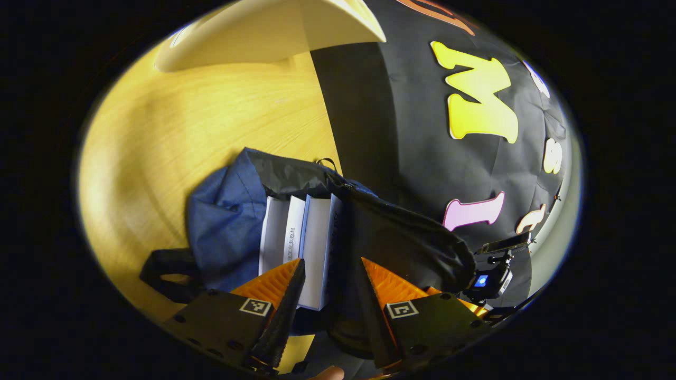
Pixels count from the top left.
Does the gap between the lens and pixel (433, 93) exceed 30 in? no
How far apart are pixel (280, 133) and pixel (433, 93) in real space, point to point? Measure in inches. 16 in
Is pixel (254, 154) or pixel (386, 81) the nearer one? pixel (254, 154)
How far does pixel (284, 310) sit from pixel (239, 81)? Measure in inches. 11 in
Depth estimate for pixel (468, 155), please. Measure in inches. 15 in
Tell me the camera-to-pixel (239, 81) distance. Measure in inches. 6 in
